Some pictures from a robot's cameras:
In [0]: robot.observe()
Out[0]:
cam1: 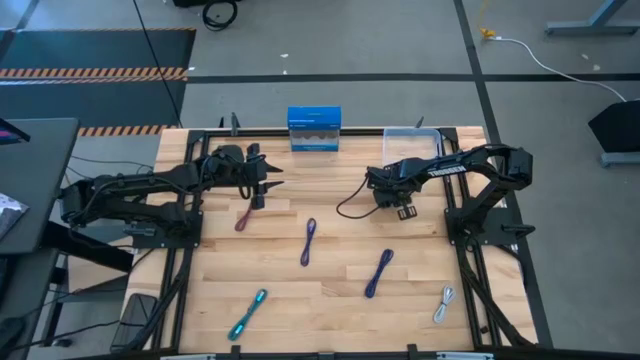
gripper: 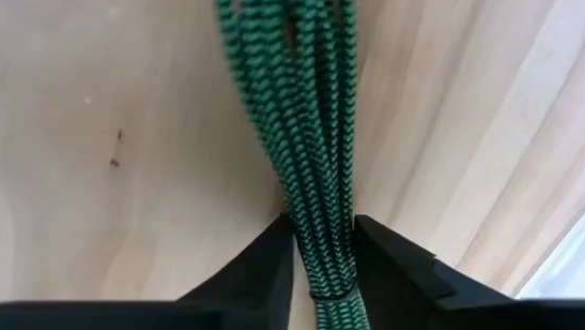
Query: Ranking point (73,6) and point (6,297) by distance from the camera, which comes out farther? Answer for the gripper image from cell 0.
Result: Point (6,297).
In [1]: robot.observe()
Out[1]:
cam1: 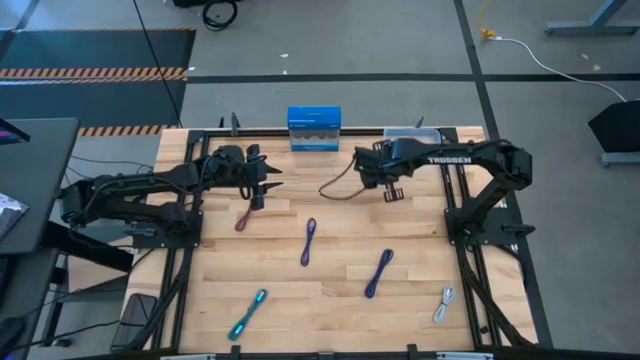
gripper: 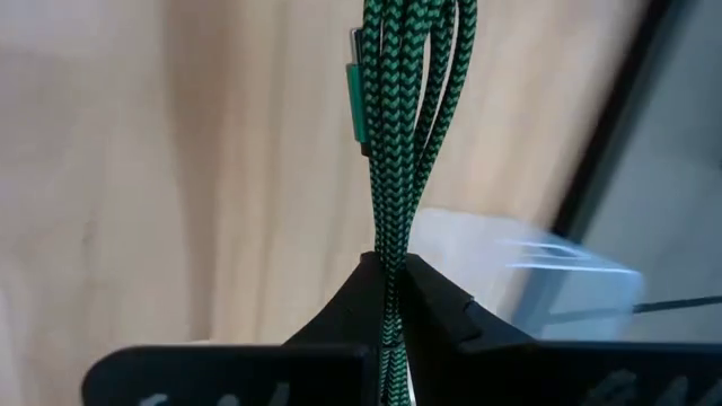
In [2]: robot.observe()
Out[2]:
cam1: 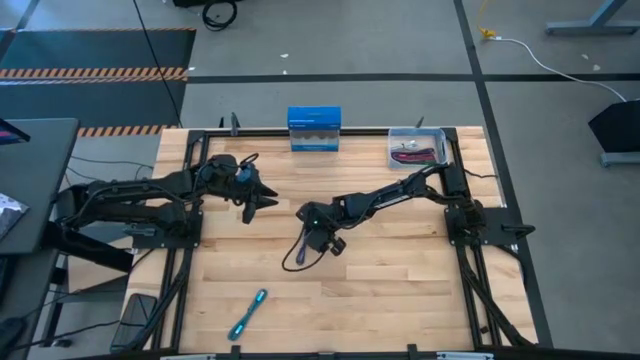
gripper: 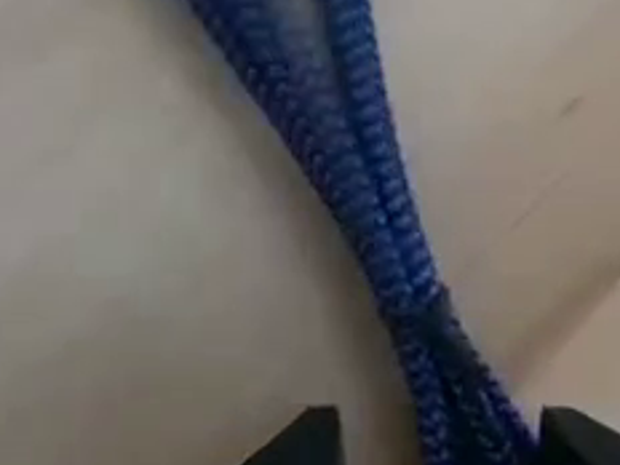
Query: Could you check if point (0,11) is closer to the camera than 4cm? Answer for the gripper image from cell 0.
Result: No.
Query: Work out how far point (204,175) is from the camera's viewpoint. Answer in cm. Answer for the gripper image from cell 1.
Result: 18.2cm.
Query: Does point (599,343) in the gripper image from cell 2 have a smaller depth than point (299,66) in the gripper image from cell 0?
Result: No.
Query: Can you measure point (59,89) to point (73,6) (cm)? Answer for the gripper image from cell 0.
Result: 1.9cm.
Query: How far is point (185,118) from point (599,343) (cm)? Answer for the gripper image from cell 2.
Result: 6.7cm.
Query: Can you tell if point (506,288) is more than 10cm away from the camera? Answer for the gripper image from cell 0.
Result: Yes.
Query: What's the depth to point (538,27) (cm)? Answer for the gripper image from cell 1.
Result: 22.0cm.
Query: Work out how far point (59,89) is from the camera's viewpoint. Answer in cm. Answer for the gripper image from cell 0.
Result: 8.1cm.
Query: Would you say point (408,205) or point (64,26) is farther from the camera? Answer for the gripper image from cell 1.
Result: Point (64,26).
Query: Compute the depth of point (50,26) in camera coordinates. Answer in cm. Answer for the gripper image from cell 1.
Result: 13.9cm.
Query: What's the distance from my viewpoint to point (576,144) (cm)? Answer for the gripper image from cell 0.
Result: 11.9cm.
